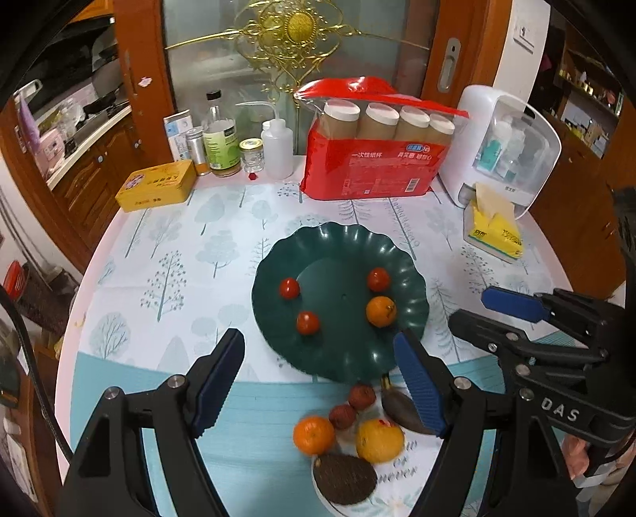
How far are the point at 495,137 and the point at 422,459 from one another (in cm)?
65.0

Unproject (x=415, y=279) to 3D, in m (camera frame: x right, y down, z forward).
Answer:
(0.147, 0.014, 0.341)

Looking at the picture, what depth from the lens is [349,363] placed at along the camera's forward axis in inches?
10.98

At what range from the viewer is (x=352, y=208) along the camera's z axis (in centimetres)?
45.2

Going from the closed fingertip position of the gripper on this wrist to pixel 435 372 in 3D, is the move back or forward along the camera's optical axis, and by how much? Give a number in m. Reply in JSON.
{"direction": "back", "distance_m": 0.053}

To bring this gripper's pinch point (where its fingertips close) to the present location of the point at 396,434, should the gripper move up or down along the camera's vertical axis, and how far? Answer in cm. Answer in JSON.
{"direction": "down", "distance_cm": 13.7}

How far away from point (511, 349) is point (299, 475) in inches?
10.10

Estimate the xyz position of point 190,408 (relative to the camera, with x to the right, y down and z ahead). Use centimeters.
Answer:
(-4.1, 4.5, 6.3)

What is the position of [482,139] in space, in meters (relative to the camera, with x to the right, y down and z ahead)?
(0.316, -0.247, 0.338)

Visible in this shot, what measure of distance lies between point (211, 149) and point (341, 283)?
380 millimetres

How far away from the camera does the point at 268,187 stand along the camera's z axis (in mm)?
478

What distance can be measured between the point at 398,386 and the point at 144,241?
488 mm

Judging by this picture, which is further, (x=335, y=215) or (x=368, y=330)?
(x=335, y=215)

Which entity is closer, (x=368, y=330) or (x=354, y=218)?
(x=368, y=330)

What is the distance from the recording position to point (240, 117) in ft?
1.373

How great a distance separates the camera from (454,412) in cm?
6.1

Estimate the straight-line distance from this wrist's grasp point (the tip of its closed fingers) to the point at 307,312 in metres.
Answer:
0.170

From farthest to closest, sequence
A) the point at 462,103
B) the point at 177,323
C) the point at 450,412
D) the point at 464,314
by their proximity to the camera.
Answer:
the point at 462,103
the point at 177,323
the point at 464,314
the point at 450,412

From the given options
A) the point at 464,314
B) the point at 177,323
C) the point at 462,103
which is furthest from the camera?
the point at 462,103

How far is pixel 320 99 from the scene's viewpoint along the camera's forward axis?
292mm

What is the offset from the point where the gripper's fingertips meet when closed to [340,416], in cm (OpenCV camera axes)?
(2.6, 12.5, 10.0)

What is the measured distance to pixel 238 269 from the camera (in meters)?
0.360

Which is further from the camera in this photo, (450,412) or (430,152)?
(430,152)

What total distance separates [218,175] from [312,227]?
26.3 centimetres

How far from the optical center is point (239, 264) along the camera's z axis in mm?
366

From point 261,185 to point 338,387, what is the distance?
407mm

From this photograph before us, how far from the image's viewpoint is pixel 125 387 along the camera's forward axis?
0.235 metres
